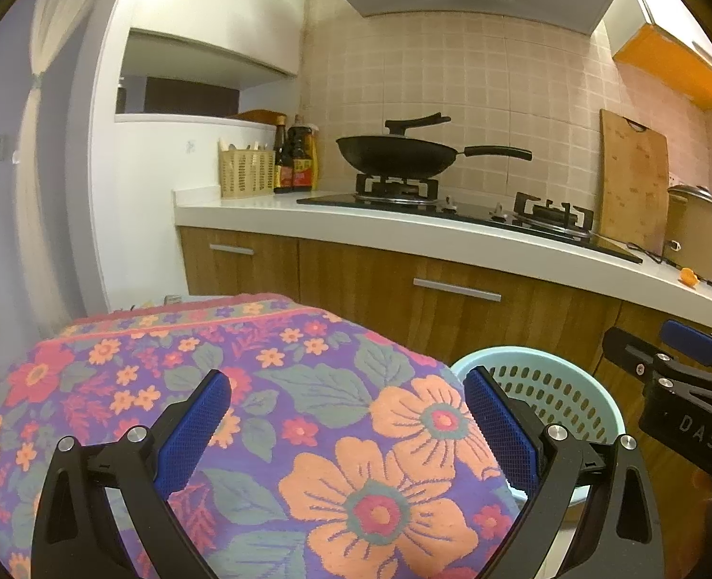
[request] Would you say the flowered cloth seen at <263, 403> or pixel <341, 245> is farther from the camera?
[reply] pixel <341, 245>
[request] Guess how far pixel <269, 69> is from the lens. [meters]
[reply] about 0.850 m
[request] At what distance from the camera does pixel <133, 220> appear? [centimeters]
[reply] about 53.6 cm
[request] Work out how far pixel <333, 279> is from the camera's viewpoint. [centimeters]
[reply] about 53.8 cm
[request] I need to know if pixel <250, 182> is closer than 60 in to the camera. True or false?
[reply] true
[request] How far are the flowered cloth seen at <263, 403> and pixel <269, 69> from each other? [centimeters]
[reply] about 115.2 cm
